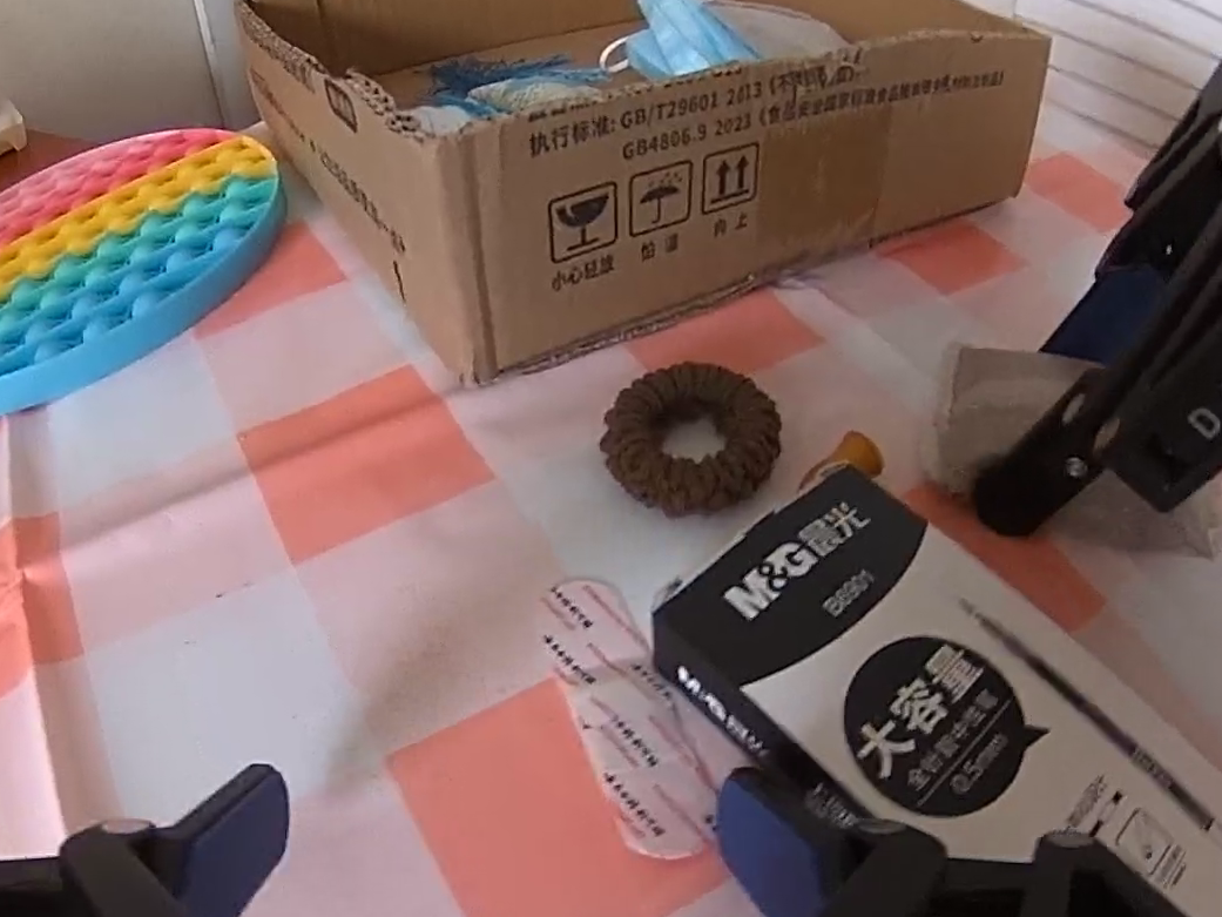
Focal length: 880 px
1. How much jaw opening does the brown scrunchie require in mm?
45 millimetres.
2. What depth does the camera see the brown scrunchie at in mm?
217 millimetres.
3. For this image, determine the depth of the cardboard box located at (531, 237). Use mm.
208 millimetres.
